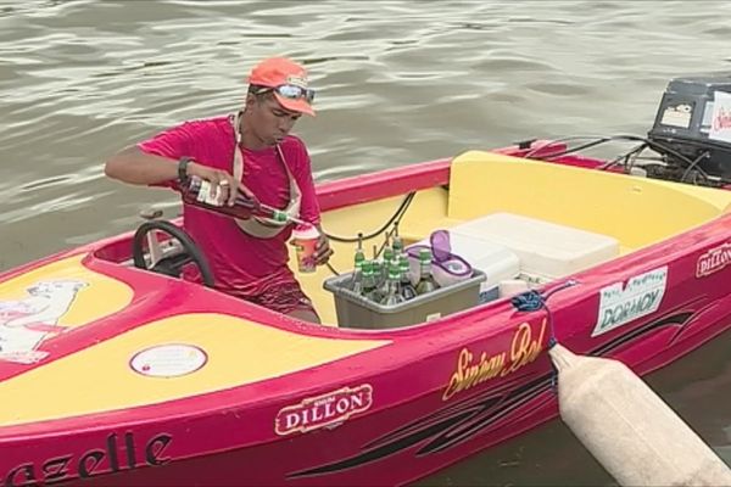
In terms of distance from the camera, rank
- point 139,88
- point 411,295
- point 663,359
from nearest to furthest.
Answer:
point 411,295
point 663,359
point 139,88

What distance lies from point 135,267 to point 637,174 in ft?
9.45

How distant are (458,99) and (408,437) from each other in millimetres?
5835

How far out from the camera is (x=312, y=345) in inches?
170

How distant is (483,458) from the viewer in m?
5.05

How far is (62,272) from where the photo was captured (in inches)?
195

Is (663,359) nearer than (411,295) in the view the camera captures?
No

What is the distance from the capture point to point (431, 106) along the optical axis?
9922mm

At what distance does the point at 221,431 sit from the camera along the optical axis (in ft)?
12.9

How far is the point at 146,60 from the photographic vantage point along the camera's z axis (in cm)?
1116

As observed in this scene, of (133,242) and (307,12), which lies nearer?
(133,242)

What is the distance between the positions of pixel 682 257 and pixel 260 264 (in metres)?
1.71

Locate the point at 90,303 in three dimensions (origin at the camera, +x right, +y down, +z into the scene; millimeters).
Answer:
(-973, 214, 4590)

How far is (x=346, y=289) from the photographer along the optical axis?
4.81 meters

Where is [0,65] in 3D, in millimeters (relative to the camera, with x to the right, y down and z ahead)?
(-3047, -1491, 10820)

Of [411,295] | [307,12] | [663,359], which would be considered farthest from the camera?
[307,12]

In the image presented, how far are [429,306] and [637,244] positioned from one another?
189 cm

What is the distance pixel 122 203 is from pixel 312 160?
1421 millimetres

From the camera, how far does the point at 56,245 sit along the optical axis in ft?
24.2

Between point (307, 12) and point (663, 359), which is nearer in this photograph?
point (663, 359)

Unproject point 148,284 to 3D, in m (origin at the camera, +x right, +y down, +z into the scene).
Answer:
(-0.79, 0.15, 4.71)

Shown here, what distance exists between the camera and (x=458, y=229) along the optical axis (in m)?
5.90

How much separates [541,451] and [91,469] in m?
2.06
